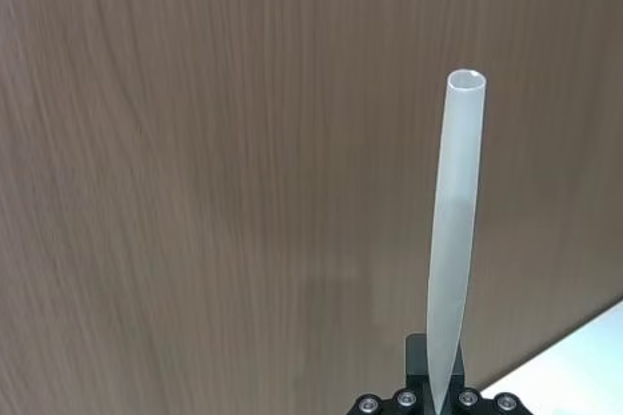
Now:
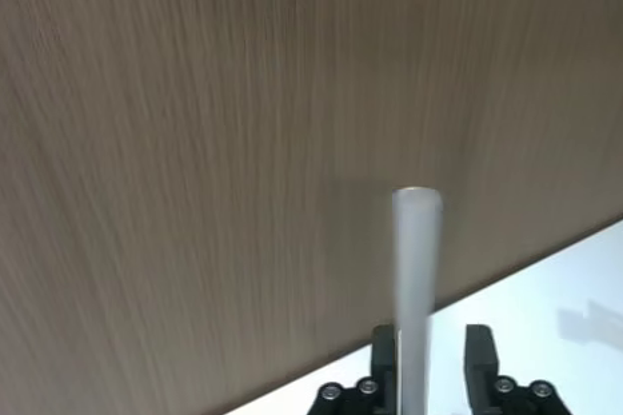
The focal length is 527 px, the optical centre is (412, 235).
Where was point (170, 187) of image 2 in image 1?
[224, 360]
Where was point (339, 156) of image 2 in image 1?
[340, 320]
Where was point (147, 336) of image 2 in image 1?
out of view
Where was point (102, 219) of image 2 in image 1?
[179, 388]
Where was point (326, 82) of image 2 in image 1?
[329, 273]
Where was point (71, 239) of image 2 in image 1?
[159, 405]
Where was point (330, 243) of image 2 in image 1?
[335, 383]
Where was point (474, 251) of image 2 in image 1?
hidden
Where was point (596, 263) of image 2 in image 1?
[556, 371]
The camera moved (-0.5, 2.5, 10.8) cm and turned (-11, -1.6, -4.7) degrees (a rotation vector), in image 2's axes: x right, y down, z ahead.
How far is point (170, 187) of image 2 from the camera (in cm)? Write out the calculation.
Same point in image 1: (224, 360)
Lens distortion: small
Corrected for the turn = (224, 360) rotated by (11, 1.6, 4.7) degrees = (239, 241)
Shift in x = 239 − 170 = 69 px
Pixels from centre = 239 − 412 = -173 px
Depth = (focal length × move right − pixels from centre × move ahead) ÷ shift = (527 × (-0.5) − (-173) × 10.8) ÷ 69 = (-263.5 − (-1868.4)) ÷ 69 = 1604.9 ÷ 69 = 23.3 cm
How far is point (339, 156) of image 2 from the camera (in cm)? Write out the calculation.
Same point in image 1: (340, 320)
Lens distortion: small
Corrected for the turn = (340, 320) rotated by (11, 1.6, 4.7) degrees = (353, 213)
Shift in y = 213 − 156 = 57 px
Pixels from centre = 213 − 235 = -22 px
Depth = (focal length × move down − pixels from centre × move ahead) ÷ shift = (527 × 2.5 − (-22) × 10.8) ÷ 57 = (1317.5 − (-237.6)) ÷ 57 = 1555.1 ÷ 57 = 27.3 cm
